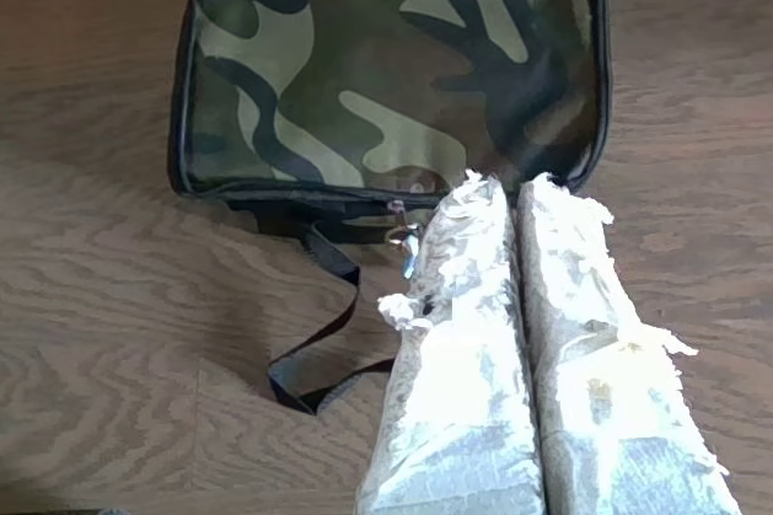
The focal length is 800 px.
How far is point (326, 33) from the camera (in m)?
0.583
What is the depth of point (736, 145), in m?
0.707
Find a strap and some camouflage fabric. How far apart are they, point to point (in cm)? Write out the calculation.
Strap: pixel (322, 250), depth ≈ 60.0 cm
Camouflage fabric: pixel (393, 75), depth ≈ 57.6 cm
Difference across the image ≈ 13.8 cm
Depth difference = 60.0 − 57.6 = 2.4 cm
Straight-line distance = √(difference across the image² + depth difference²) = √(13.8² + 2.4²) = 14.0 cm
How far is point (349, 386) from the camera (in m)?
0.680
